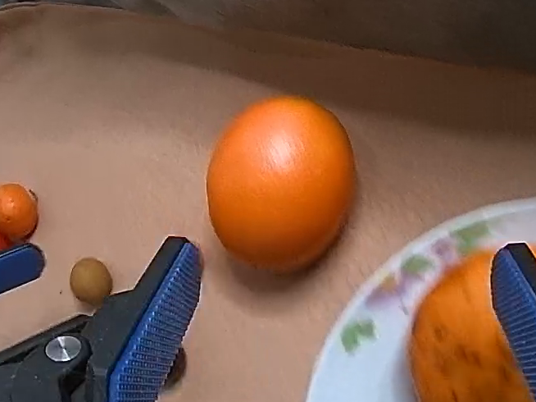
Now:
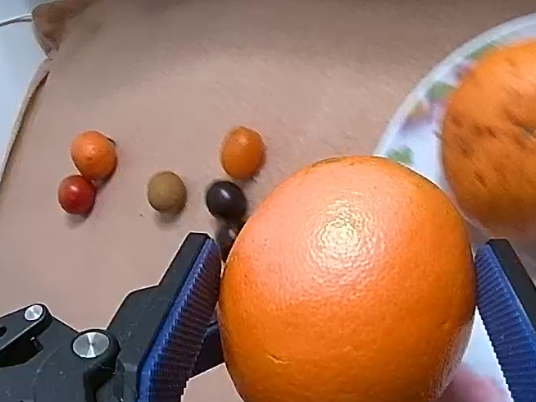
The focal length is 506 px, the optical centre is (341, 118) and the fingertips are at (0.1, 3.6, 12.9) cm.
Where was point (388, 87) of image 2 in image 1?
[351, 228]
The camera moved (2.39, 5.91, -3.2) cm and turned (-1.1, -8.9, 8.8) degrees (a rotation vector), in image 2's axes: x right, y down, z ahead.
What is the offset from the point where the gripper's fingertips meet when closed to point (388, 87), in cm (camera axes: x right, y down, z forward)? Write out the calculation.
Match in image 1: (351, 228)
Lens distortion: small
Corrected for the turn = (351, 228) rotated by (1.1, 8.9, -8.8) degrees = (446, 211)
Parallax in y = 211 - 87 = 124 px
Pixels from centre = 211 - 118 = 93 px
Depth = (focal length * move down - pixels from centre * move ahead) / parallax = (506 * 5.91 - 93 * (-3.2)) / 124 = (2990.46 - (-297.6)) / 124 = 3288.06 / 124 = 26.5 cm
Right of the camera = (x - centre x) * depth / focal length = (388 - 341) * 26.5 / 506 = 2.5 cm
Down from the camera = (y - centre y) * depth / focal length = (87 - 118) * 26.5 / 506 = -1.6 cm
From the fingertips = (right, down, depth) - fingertips = (2.5, -1.6, 26.5) - (0.1, 3.6, 12.9) = (2.4, -5.2, 13.6) cm
Between the fingers? no
